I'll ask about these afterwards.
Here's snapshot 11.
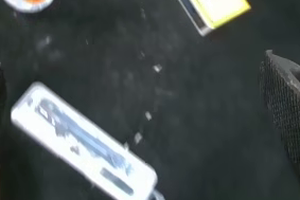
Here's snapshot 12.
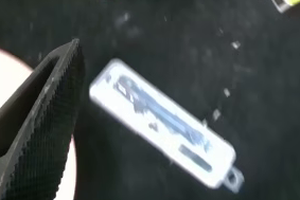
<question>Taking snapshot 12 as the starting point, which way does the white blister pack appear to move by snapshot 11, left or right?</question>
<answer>left</answer>
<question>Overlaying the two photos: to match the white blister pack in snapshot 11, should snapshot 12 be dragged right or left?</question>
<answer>left</answer>
